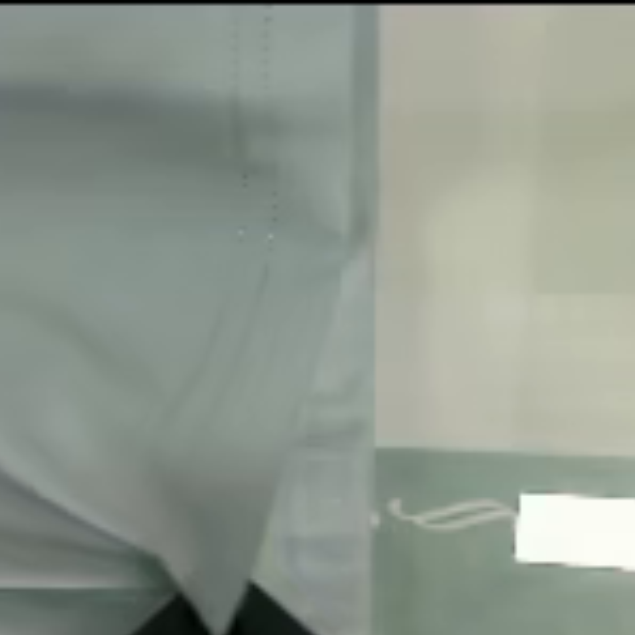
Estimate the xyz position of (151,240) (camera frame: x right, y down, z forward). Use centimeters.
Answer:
(-3.8, -1.8, 22.2)

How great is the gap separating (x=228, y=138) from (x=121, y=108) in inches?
0.92

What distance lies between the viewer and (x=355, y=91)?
0.204 meters

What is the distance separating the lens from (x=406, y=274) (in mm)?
219

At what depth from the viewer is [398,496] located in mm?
245

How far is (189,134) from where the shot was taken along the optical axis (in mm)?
212

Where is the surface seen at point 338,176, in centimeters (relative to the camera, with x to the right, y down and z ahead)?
(0.4, -2.9, 21.2)

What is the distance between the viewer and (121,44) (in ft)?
0.662

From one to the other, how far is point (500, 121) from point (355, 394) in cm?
6.9

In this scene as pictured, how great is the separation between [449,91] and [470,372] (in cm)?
6.4

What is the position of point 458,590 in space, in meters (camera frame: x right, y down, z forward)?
(0.037, 0.072, 0.256)

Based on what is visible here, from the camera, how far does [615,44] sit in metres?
0.197

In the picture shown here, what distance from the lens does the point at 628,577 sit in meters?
0.250

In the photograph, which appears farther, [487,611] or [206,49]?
[487,611]

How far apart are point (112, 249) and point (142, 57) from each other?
43mm

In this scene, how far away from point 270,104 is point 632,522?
13.2 cm

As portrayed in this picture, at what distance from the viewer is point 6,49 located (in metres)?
0.203

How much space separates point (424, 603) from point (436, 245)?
0.332 ft

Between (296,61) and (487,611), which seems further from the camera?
(487,611)

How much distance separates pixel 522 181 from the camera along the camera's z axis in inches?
8.22
